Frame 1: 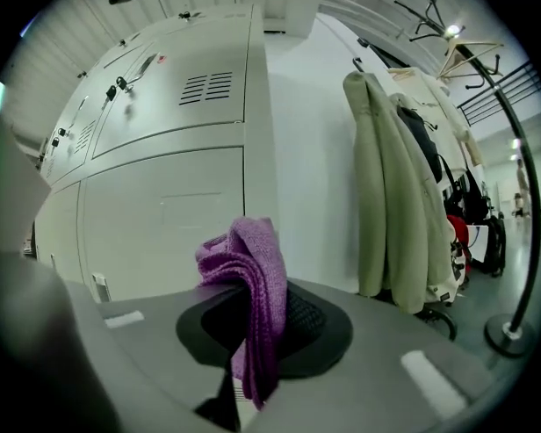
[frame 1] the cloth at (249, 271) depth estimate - 8.7 cm
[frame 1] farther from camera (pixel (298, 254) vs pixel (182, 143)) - pixel (298, 254)
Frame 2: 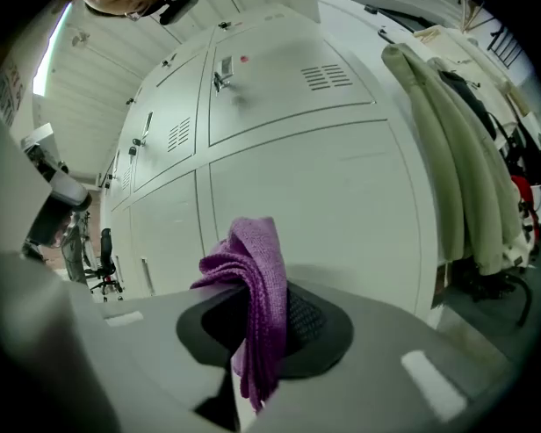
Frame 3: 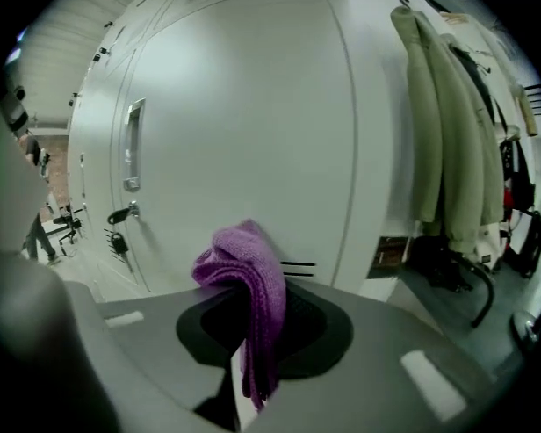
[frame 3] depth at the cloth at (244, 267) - 9.0 cm
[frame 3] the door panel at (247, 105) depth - 7.9 cm
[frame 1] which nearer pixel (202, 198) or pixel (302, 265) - pixel (202, 198)
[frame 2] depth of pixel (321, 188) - 14.2 cm
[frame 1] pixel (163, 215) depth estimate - 11.1 cm
